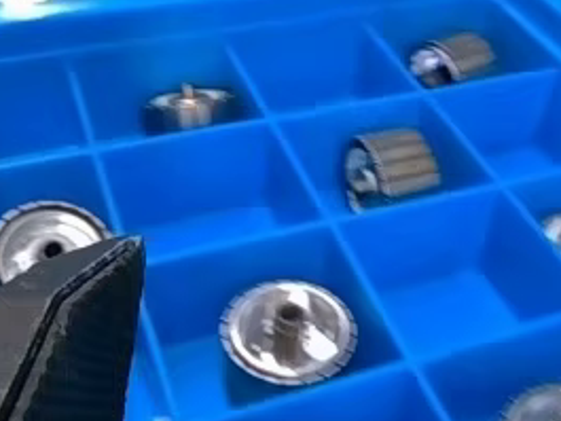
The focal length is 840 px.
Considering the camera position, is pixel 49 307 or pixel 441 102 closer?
pixel 49 307

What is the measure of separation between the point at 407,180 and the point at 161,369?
9.8cm

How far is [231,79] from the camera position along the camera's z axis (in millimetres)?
291

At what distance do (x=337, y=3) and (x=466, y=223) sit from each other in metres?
0.10

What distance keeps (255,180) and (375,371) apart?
91mm

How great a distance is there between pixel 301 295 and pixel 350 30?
0.392ft

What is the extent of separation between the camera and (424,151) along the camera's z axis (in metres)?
0.26

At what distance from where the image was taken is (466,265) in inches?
9.76

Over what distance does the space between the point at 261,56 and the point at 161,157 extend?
6.6 cm

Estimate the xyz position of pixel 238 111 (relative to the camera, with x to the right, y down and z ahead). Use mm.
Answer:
(-14, -34, 283)

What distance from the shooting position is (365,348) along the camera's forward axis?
0.21 m

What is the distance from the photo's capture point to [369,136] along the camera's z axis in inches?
10.20

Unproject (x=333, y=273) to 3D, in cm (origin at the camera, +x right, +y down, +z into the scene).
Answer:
(1.4, 1.7, 22.8)

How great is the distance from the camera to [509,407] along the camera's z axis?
198 millimetres

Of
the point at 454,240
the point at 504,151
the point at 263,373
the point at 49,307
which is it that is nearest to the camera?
the point at 49,307

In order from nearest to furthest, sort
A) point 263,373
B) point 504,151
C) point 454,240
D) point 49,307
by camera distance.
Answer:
1. point 49,307
2. point 263,373
3. point 454,240
4. point 504,151

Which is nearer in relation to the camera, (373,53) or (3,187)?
(3,187)

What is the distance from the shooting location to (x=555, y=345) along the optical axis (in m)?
0.21

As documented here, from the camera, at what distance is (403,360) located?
19.7cm

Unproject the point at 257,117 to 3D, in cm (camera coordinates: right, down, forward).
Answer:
(-0.8, -3.1, 27.2)

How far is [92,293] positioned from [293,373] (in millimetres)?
123

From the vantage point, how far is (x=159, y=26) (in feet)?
0.90
